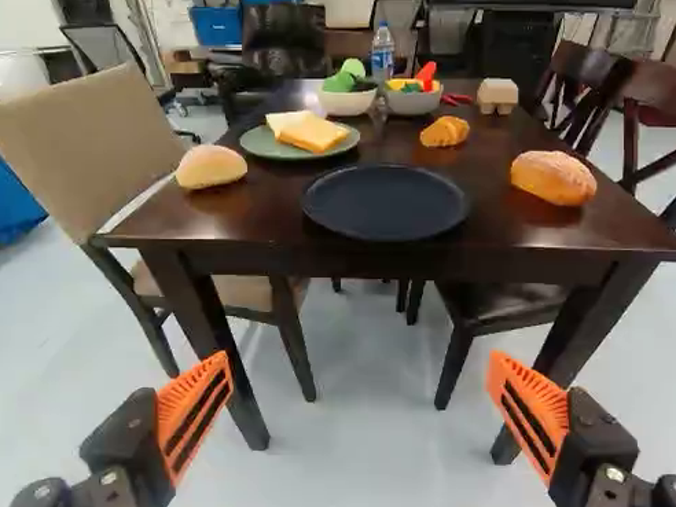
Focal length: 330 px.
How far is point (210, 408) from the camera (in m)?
0.158
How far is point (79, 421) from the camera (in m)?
0.954
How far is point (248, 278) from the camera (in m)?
0.756
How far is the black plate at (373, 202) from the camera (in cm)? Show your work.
True size: about 22.9 cm
Edge pixels: (302, 202), (467, 202)
Apparent size = 467 - 302 = 165 px
Depth = focal length * true size / apparent size = 330 * 22.9 / 165 = 45.8 cm
